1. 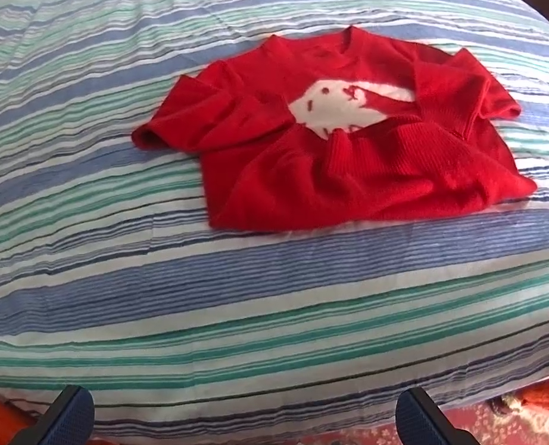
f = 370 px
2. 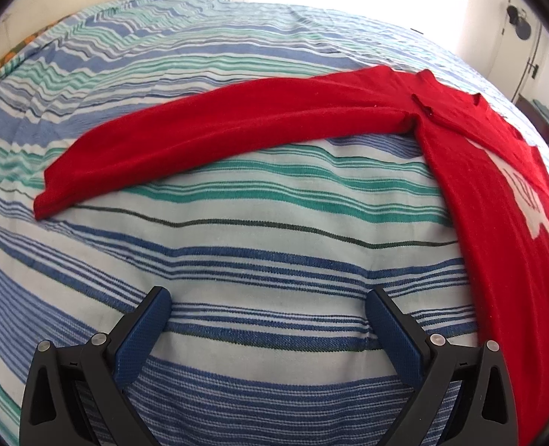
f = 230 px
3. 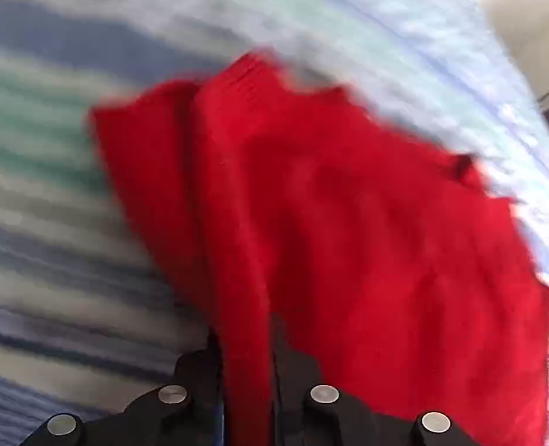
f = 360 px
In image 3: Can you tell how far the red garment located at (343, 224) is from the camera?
18.1 cm
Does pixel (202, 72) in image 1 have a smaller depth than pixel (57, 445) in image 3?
nope
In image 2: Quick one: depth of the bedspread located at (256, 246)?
10.6 cm
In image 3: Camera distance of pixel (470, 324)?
20.5 cm
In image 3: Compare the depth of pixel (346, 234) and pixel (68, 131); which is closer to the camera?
pixel (68, 131)
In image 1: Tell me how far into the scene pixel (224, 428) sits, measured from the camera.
23.3 cm
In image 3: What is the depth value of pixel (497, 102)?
49.7 cm
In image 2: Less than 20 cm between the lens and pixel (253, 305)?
yep
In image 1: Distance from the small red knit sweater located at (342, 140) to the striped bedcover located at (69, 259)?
29.1 cm
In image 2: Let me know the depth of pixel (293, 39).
34.0 cm
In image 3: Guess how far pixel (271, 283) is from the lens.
15.3 cm
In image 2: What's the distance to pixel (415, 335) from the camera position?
6.4 cm
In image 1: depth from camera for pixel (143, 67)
53.5 cm
